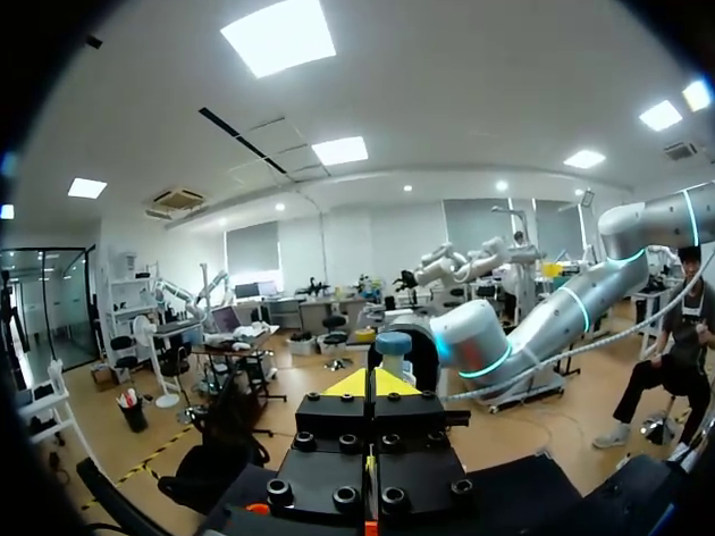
lens-to-surface at x=196, y=438 distance - 124cm
the surface at x=255, y=169 camera distance - 280cm
extra depth of the surface at x=447, y=208 over the surface at x=218, y=156 - 256cm
depth reading for the surface at x=329, y=147 - 248cm
estimated 3D distance, the surface at x=447, y=208 to the surface at x=255, y=169 - 379cm
the surface at x=437, y=177 distance from viewpoint - 349cm
spatial distance the surface at x=218, y=156 to the surface at x=284, y=136 - 82cm
